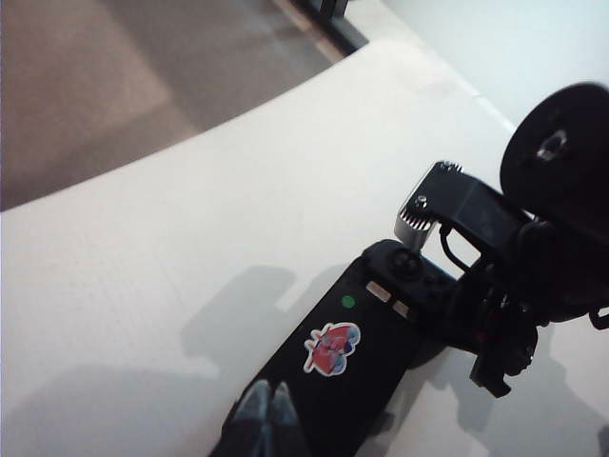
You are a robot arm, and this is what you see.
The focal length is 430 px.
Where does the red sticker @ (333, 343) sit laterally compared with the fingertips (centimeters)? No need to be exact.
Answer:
2 cm to the right
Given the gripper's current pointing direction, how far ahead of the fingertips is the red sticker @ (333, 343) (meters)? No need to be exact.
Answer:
approx. 0.17 m
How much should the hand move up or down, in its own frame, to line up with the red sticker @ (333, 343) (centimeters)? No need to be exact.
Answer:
14 cm down
